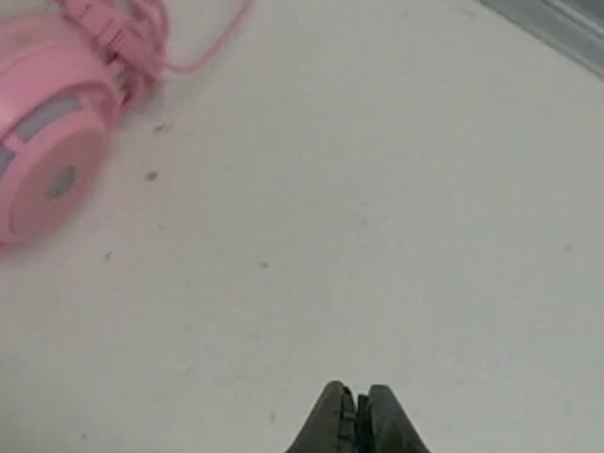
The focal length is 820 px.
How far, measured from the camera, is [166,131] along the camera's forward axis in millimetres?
415

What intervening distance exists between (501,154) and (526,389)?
0.431ft

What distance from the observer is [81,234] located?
1.268ft

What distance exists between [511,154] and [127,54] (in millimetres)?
212

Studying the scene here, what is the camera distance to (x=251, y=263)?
0.395 metres

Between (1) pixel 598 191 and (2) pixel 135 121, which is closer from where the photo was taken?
(2) pixel 135 121

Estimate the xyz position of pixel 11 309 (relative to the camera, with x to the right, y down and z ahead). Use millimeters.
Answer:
(-128, 37, 368)

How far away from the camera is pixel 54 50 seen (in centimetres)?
31.5

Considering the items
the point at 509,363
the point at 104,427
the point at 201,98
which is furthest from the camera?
the point at 201,98

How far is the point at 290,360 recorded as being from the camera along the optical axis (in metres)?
0.379

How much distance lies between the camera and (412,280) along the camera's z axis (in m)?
0.405

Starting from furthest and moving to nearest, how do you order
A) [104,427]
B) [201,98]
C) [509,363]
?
[201,98], [509,363], [104,427]

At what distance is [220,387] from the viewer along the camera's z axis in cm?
36.9

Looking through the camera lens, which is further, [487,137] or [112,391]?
[487,137]

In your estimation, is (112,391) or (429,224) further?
(429,224)

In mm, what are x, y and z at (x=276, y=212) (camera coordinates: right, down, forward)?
(-12, -7, 408)

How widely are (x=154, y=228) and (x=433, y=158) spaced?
0.151 meters

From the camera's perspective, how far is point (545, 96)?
465mm

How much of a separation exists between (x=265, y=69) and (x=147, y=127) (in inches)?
2.80

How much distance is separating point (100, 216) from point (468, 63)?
22.2cm

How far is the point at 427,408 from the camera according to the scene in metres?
0.380

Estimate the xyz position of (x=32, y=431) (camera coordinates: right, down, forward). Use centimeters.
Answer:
(-11.4, 8.7, 34.8)

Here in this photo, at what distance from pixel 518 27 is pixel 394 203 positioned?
0.483 feet
